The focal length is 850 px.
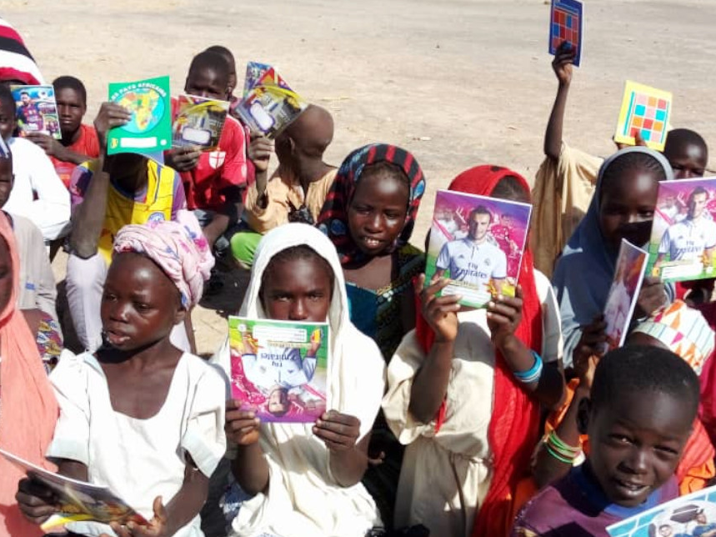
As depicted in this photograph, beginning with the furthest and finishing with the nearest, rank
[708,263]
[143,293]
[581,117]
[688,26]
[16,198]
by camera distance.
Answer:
[688,26], [581,117], [16,198], [708,263], [143,293]

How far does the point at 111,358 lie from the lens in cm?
310

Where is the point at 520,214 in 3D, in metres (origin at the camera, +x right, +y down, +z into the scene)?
(0.58, -0.19, 3.06)

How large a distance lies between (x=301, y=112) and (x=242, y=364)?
2.75m

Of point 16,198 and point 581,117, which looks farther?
point 581,117

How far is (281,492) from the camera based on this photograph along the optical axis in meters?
3.31

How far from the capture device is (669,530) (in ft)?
7.44

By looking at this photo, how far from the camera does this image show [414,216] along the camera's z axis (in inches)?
164

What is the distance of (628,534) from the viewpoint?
87.6 inches

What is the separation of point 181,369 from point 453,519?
1309 mm

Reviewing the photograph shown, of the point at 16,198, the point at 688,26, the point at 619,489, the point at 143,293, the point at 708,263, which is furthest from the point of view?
the point at 688,26

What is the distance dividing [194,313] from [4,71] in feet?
7.04

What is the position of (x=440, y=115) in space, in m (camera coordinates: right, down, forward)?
(1.14, -2.12, 11.89)

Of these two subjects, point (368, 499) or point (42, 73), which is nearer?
point (368, 499)

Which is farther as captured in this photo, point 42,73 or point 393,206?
point 42,73

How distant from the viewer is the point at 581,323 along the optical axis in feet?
12.9

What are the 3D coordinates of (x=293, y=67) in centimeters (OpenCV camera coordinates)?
(-108, -337, 1425)

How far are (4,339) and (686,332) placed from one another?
2.50 meters

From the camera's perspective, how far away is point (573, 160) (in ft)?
16.8

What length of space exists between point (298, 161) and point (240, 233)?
66cm

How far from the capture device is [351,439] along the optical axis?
302 centimetres

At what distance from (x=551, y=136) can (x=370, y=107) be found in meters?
7.17

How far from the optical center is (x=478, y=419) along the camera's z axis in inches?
132
